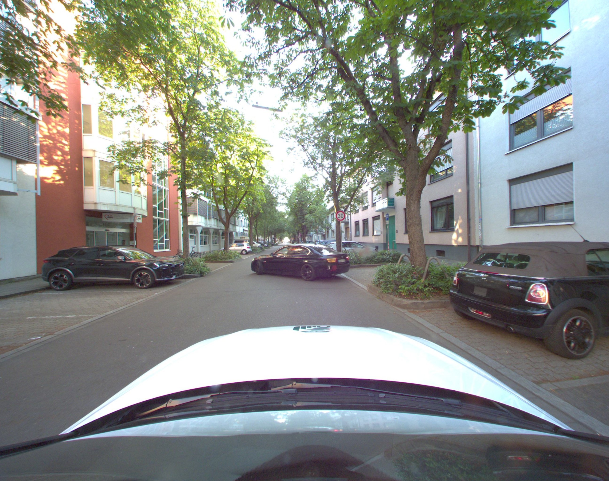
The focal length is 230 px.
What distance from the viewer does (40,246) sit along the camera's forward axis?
33.4 ft

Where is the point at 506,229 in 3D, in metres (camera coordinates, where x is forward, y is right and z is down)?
(9.46, 8.19, -0.39)

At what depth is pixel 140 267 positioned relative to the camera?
812cm

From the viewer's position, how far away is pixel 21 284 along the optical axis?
851cm

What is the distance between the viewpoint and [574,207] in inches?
283

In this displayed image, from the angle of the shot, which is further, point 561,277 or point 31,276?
point 31,276

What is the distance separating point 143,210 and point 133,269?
925 cm

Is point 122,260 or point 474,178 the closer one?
point 122,260

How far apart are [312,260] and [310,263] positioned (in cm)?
18

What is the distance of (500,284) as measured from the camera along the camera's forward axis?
345 centimetres

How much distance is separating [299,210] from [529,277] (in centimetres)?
4040

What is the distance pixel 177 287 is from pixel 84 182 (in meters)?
9.61

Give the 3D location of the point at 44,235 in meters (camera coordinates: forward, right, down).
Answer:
(10.34, -12.00, -0.14)

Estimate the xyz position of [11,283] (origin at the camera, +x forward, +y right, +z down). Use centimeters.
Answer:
(882, -1149, 169)

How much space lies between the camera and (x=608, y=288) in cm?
300

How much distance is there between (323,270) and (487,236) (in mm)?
7878

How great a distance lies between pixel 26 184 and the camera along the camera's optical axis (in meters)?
9.43

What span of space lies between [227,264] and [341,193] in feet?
31.3

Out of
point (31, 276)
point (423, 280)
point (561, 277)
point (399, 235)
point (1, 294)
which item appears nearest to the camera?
point (561, 277)

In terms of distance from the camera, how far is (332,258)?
8.59m

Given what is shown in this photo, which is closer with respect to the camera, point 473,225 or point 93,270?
point 93,270

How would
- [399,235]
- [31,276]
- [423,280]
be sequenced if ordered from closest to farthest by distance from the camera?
[423,280] < [31,276] < [399,235]

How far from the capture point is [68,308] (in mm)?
5741
